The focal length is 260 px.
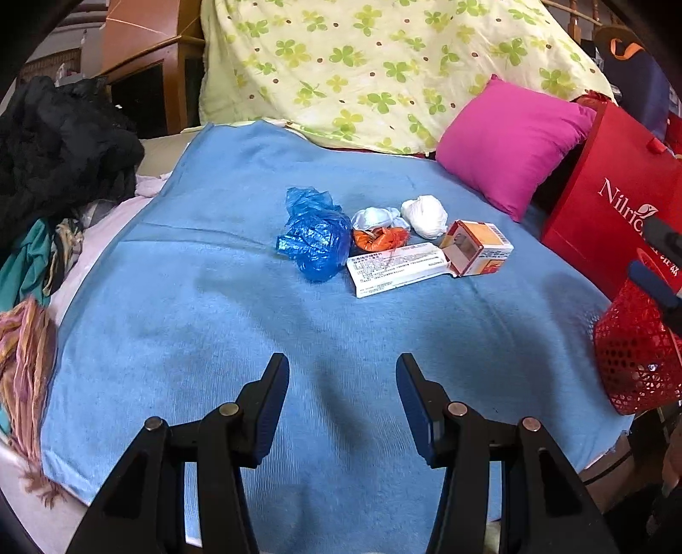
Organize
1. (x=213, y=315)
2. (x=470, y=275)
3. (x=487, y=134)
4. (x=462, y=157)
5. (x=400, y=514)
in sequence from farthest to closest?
(x=462, y=157) → (x=487, y=134) → (x=470, y=275) → (x=213, y=315) → (x=400, y=514)

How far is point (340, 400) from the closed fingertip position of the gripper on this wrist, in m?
0.068

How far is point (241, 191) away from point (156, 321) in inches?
11.50

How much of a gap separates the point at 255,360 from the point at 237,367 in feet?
0.052

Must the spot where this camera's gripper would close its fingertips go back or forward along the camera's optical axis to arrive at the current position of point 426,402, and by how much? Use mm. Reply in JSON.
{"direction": "back", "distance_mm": 49}

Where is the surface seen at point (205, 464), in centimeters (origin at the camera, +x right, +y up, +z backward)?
(-3.6, -4.6, -5.2)

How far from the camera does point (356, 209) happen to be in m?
0.386

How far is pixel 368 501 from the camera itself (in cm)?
12.8

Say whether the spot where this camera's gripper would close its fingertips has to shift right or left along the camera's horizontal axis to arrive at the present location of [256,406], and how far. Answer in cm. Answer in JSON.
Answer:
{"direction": "left", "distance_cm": 2.8}

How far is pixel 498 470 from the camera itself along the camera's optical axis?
0.138 meters

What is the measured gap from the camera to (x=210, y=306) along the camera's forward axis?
23.4cm

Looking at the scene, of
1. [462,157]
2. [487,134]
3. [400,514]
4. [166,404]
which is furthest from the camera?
[462,157]

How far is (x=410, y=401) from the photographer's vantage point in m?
0.093

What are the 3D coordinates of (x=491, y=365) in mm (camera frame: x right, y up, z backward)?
(139, -68, -206)

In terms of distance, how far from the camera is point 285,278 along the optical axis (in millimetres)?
275

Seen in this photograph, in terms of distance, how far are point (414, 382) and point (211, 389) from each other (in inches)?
6.40

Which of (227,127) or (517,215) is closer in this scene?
(517,215)

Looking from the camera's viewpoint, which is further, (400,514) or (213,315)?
(213,315)

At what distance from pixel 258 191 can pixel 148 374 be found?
0.348 meters

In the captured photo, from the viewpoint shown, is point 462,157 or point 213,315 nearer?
point 213,315

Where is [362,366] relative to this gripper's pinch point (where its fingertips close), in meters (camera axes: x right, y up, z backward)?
(0.019, -0.025, -0.075)

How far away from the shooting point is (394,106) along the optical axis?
73.5 cm

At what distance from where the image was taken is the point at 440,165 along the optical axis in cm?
65.0

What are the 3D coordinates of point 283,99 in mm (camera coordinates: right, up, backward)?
(-182, 615, -657)

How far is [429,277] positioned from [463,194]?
35.1cm

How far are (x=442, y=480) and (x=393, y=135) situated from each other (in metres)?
0.898

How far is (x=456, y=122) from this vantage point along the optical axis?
1.765 ft
